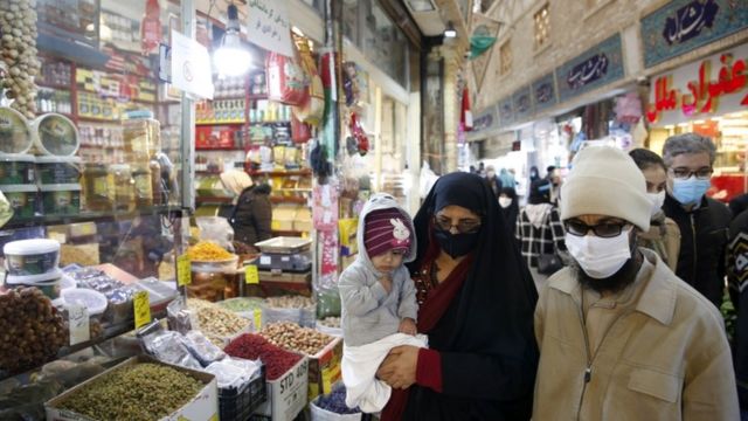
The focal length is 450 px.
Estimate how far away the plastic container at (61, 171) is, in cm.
160.4
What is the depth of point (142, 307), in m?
1.965
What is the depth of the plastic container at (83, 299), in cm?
179.3
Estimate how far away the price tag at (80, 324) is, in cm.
167.6
